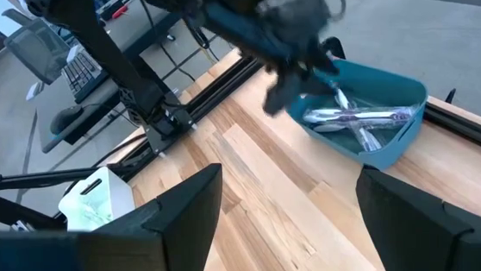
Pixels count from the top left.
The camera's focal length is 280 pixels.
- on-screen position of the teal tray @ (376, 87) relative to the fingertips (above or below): Above
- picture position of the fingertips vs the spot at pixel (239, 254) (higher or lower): Higher
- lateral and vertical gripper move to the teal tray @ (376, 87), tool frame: Right by 18.3 cm; down by 4.7 cm
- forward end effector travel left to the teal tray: 38.3 cm
